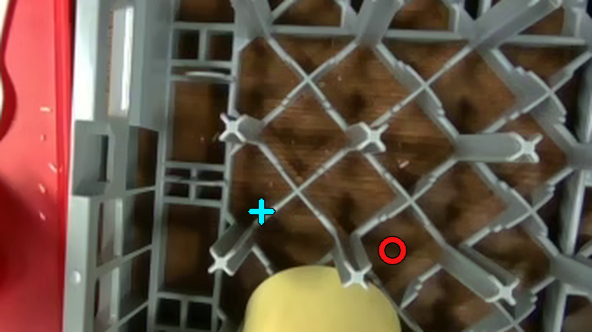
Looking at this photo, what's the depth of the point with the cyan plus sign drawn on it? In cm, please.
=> 30.4 centimetres
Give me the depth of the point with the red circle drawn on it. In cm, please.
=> 30.6 centimetres
